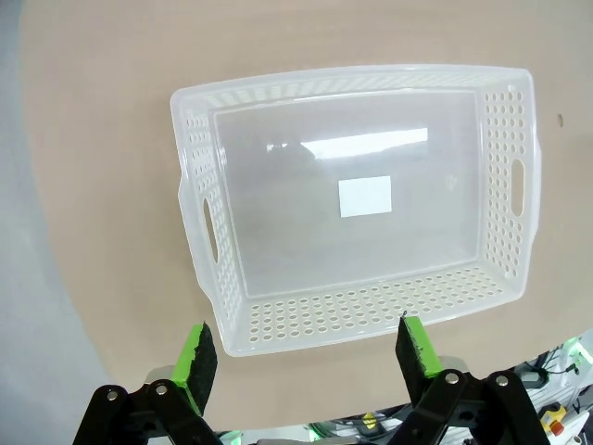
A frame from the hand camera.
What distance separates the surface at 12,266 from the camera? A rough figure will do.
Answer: 51 cm
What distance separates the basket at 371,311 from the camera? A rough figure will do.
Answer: 30 cm
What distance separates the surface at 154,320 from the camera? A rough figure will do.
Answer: 33 cm
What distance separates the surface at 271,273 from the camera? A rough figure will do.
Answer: 33 cm
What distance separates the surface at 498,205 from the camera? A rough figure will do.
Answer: 29 cm
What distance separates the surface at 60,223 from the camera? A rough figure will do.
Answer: 30 cm
